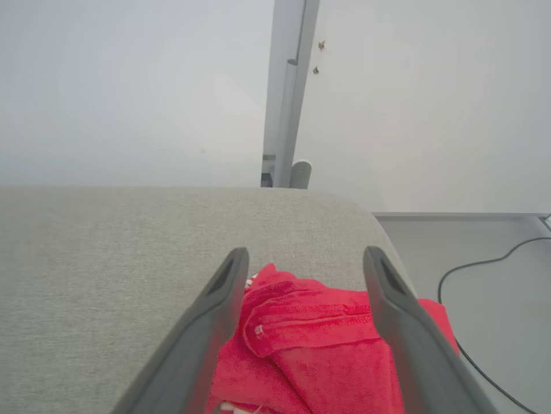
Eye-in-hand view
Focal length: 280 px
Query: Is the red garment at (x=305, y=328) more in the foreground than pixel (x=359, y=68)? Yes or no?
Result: yes
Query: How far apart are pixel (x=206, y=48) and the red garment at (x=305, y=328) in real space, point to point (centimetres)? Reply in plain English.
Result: My estimate is 38.8 cm.
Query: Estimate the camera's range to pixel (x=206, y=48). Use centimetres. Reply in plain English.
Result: That's 40.2 cm.
